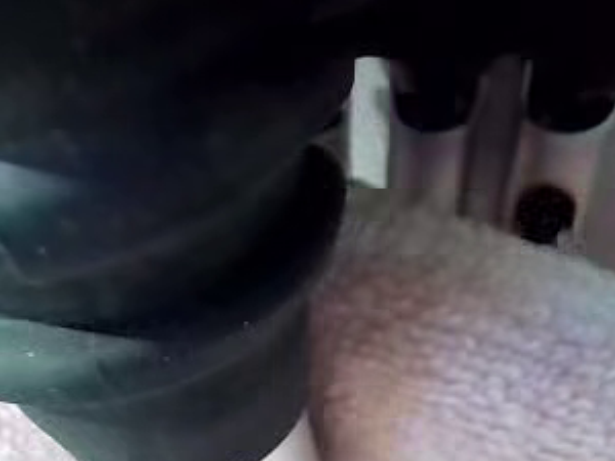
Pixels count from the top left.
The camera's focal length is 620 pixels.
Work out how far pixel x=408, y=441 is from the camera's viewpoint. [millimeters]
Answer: Approximately 88 mm.
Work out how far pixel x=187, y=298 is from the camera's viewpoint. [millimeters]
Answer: Approximately 60 mm.
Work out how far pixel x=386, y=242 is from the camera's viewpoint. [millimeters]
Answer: Approximately 88 mm.
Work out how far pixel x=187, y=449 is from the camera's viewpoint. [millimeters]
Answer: Approximately 67 mm.
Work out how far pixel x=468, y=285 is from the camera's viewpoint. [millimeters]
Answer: Approximately 84 mm.
